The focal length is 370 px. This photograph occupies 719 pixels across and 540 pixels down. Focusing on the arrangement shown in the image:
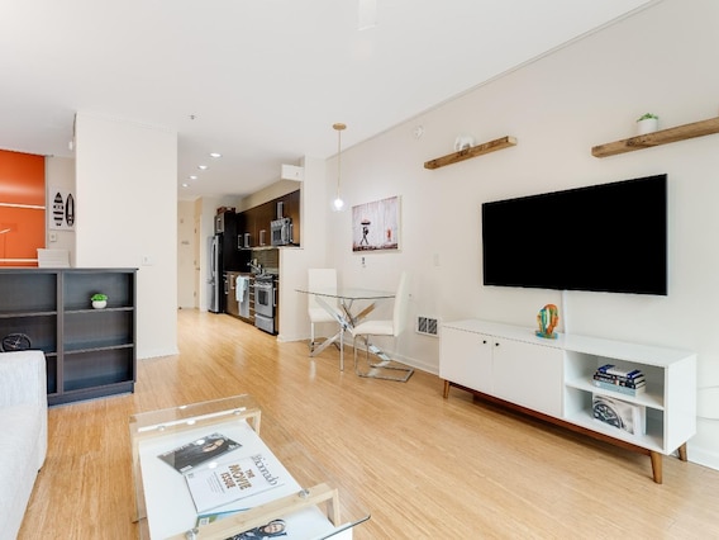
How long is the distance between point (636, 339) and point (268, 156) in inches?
187

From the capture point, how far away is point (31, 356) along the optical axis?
189 centimetres

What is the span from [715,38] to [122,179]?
485 cm

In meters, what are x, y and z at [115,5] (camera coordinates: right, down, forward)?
(-1.47, -1.60, 2.21)

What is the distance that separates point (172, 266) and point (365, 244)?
2302 millimetres

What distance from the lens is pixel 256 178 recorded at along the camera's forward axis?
6.76 metres

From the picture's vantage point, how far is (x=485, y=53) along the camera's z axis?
2.84 meters

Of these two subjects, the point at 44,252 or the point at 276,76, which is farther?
the point at 44,252

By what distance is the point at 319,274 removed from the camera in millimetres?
4974

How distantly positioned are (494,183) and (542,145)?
1.55 ft

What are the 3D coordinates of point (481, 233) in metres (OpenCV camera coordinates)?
(1.07, -0.32, 3.35)

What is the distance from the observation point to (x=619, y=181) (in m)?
2.44

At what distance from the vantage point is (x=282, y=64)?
2901mm

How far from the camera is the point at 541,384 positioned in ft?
7.98

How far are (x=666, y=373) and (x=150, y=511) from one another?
2.36 m

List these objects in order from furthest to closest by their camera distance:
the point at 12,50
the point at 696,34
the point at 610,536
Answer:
the point at 12,50, the point at 696,34, the point at 610,536

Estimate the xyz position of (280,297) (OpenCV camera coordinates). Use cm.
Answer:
(-112, 38, 525)

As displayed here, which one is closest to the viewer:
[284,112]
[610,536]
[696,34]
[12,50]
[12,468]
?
[12,468]

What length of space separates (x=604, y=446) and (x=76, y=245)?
4.80 meters

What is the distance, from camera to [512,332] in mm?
2760

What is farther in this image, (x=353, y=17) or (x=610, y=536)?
(x=353, y=17)

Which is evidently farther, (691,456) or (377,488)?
(691,456)

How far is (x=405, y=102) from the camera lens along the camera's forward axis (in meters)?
3.66
